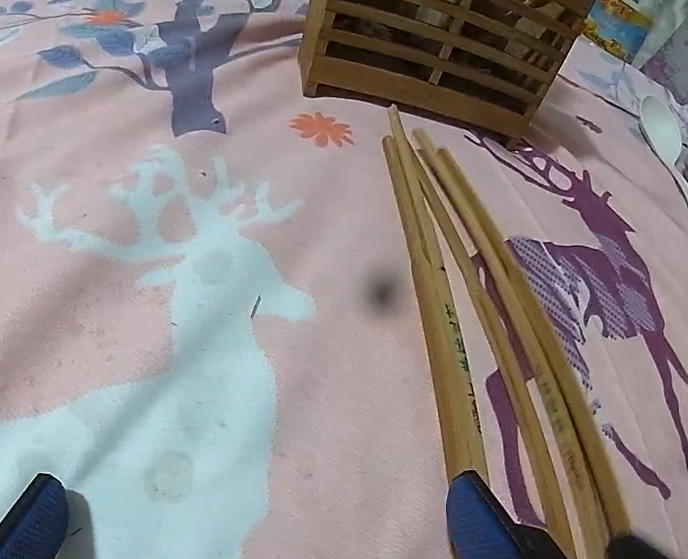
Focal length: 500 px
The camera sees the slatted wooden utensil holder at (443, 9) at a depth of 23.3 centimeters.
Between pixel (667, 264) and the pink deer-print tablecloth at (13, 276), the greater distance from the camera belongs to pixel (667, 264).
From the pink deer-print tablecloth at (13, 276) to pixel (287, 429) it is 9.6 centimeters.
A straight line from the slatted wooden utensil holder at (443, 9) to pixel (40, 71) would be 20.7 centimeters long.
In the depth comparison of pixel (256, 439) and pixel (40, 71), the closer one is pixel (256, 439).
